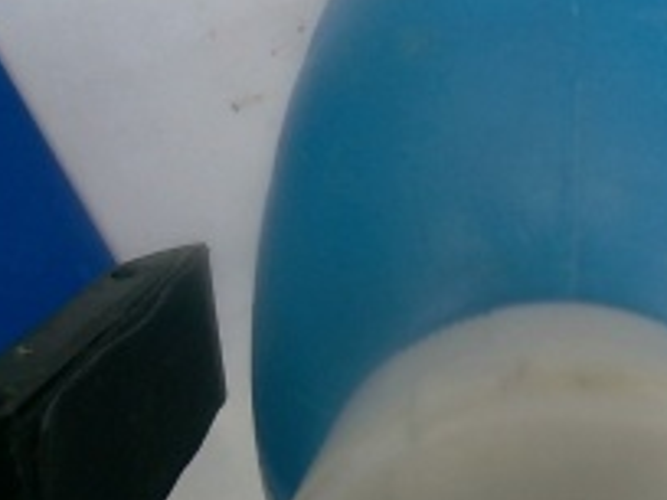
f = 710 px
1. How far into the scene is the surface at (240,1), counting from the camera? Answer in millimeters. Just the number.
216
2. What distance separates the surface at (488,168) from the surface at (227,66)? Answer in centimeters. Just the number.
16.2
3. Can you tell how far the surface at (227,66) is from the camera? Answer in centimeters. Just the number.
22.2
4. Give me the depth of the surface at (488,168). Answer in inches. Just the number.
3.0
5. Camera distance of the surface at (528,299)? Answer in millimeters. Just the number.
70
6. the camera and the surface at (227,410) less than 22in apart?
yes
